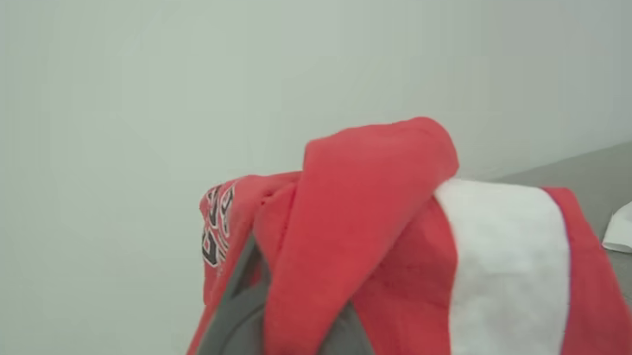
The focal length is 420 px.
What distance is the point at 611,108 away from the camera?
0.901 meters

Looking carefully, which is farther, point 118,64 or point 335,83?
point 335,83

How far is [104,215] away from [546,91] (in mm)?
770

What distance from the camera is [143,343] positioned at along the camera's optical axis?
0.573 metres

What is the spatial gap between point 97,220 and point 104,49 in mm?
204

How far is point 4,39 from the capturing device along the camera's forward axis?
410 mm

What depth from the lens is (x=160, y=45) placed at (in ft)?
1.580

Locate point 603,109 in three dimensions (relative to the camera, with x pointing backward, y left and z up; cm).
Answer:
(-89.2, -58.7, 13.8)

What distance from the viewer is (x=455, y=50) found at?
0.678 meters

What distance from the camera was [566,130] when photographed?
86.0cm

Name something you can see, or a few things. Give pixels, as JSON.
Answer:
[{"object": "red garment", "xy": [489, 304]}]

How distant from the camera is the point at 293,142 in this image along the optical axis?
59.6 cm

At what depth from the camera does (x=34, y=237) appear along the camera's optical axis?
18.48 inches

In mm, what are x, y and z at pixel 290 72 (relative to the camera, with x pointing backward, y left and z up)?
(-566, 33, 138)

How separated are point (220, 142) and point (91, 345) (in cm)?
33.8

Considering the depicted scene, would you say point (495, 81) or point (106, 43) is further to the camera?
point (495, 81)

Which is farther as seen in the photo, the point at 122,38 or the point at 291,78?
the point at 291,78

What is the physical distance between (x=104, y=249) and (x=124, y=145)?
13.9 cm
